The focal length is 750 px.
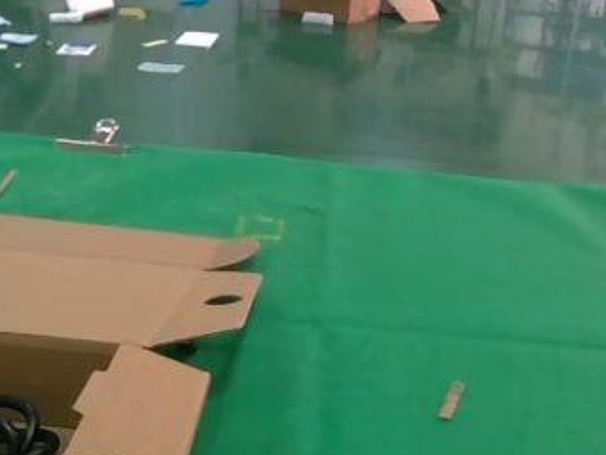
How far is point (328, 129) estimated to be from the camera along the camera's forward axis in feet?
9.244

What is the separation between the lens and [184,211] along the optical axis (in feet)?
2.147

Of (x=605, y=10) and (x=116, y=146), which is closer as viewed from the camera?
(x=116, y=146)

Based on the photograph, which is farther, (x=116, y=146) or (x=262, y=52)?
(x=262, y=52)

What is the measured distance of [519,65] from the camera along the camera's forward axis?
11.737ft

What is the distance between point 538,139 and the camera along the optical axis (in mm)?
2867

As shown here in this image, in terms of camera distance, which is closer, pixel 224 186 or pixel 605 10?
pixel 224 186

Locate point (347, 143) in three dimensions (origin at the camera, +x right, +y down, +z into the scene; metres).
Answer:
(0.163, -0.313, 2.732)

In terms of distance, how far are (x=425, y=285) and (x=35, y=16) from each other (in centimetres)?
369.7

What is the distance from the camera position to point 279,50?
355.9 cm

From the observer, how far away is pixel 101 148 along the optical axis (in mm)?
750

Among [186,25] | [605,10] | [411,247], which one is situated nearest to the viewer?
[411,247]

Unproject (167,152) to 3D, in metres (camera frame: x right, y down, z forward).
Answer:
(-0.139, -0.077, 0.758)

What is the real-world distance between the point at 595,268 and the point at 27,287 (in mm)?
433

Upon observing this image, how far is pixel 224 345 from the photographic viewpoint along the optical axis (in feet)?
1.613

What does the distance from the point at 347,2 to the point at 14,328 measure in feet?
12.522

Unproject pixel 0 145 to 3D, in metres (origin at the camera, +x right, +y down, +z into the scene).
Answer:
(-0.306, -0.084, 0.742)

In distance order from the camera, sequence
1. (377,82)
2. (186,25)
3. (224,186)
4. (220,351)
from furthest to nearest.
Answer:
1. (186,25)
2. (377,82)
3. (224,186)
4. (220,351)

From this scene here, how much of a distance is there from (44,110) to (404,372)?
2603 mm

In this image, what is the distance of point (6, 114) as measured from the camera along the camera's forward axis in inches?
108.11

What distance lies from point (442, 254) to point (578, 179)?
2.133 metres

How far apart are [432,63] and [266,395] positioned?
3.261 m

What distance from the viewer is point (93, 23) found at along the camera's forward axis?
3.740m
